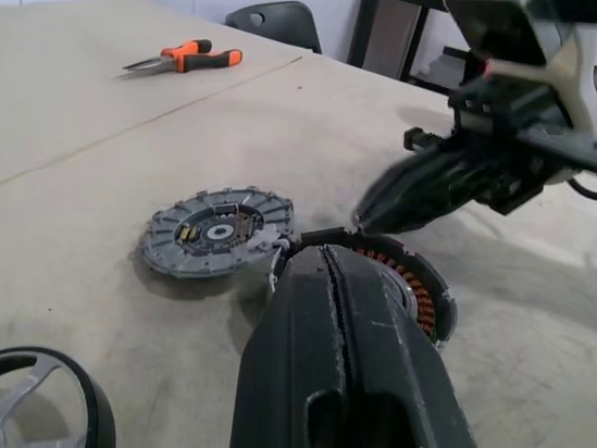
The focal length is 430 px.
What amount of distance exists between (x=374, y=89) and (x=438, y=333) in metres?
0.41

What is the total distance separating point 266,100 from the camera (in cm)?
45.7

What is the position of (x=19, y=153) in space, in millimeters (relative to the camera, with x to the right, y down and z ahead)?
(-207, -52, 304)

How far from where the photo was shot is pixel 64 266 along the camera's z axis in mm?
228

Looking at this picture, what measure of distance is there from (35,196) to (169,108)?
0.17m

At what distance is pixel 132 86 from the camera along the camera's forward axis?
429mm

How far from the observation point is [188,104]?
1.376 feet

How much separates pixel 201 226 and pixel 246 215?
2.8 cm

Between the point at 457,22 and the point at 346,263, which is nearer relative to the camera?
the point at 346,263

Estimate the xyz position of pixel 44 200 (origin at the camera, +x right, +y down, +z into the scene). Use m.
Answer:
(-0.165, -0.015, 0.267)

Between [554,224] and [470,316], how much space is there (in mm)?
159

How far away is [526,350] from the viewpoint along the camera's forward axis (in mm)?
239

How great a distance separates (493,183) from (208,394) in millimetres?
161

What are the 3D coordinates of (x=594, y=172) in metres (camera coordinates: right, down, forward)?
(0.116, -0.020, 0.169)

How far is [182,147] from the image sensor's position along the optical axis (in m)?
0.35

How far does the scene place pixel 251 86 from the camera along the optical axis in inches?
19.05

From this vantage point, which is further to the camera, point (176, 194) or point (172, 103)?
point (172, 103)

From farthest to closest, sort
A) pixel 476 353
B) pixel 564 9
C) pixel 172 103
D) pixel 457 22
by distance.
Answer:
pixel 172 103 > pixel 476 353 > pixel 457 22 > pixel 564 9

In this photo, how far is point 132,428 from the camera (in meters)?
0.17

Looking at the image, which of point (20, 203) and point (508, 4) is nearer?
point (508, 4)

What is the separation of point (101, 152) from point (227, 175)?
3.93 inches

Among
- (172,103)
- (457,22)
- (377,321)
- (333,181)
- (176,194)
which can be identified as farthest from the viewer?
(172,103)

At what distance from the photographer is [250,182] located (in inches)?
12.80
